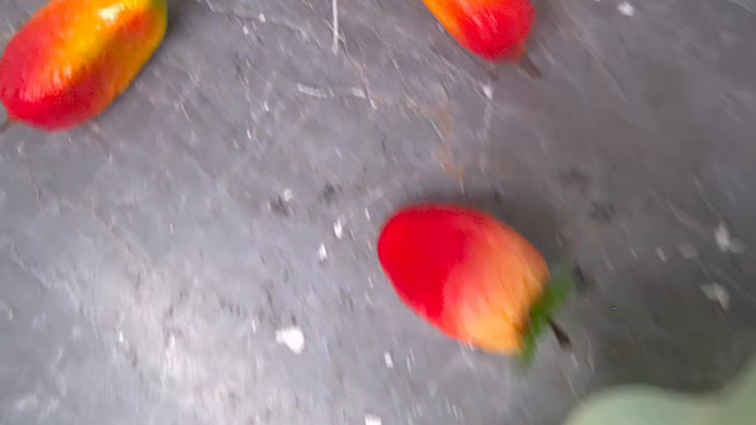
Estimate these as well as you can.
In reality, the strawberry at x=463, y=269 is 4 centimeters wide.
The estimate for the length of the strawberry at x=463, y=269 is 9 centimeters.
